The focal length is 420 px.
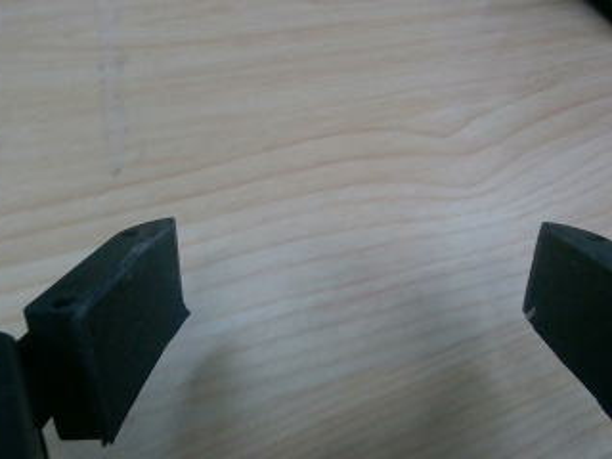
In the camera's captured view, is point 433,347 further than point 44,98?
No

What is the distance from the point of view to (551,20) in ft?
0.662

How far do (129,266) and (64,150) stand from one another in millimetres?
107

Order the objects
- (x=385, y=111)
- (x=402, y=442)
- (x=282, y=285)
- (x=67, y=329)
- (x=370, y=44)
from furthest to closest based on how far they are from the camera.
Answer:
1. (x=370, y=44)
2. (x=385, y=111)
3. (x=282, y=285)
4. (x=402, y=442)
5. (x=67, y=329)

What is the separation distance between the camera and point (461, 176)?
0.478ft

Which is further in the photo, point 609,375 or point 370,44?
point 370,44

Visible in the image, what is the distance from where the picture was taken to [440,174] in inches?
5.75

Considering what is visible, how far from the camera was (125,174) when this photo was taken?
0.483 feet

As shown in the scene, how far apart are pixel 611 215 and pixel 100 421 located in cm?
15.6

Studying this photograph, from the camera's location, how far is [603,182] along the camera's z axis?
14.4 centimetres

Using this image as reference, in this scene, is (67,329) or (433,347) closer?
(67,329)

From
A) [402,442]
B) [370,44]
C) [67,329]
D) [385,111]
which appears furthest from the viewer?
[370,44]

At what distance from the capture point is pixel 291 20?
20.2 centimetres

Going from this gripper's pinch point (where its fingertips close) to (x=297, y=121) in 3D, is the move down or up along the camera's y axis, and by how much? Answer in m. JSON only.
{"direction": "up", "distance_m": 0.050}

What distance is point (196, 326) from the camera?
0.116 m

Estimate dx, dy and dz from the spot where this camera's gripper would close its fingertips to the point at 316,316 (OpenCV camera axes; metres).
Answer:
(-0.009, 0.017, 0.004)

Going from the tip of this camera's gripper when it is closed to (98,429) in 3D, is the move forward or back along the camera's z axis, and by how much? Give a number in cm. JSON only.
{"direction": "back", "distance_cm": 4.8}

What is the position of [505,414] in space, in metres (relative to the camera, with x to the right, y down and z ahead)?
(0.050, 0.047, 0.103)

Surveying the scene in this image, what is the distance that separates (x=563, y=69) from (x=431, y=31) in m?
0.061

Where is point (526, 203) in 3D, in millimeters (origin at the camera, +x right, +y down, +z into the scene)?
(75, -9, 139)

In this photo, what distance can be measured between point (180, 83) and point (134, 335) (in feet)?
0.432

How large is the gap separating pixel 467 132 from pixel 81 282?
141 millimetres

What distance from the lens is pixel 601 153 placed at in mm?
151

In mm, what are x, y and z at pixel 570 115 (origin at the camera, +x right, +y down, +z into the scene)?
(106, -46, 163)

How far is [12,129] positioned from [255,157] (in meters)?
0.095

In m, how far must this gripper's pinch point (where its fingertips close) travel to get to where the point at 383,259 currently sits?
0.019

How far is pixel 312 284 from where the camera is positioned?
0.404 ft
